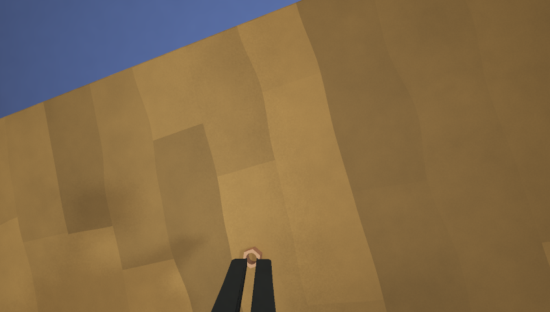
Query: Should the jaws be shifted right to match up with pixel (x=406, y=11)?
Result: yes
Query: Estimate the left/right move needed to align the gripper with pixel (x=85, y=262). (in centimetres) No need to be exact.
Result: 16 cm left, approximately.
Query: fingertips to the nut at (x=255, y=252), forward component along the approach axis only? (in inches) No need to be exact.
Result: The nut at (x=255, y=252) is 3 in ahead.
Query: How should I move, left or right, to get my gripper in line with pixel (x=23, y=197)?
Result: Left!
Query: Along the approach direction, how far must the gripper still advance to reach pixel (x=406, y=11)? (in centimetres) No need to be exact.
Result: 10 cm along the approach axis.
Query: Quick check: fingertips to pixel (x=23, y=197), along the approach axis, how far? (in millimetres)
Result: 140 mm along the approach axis.
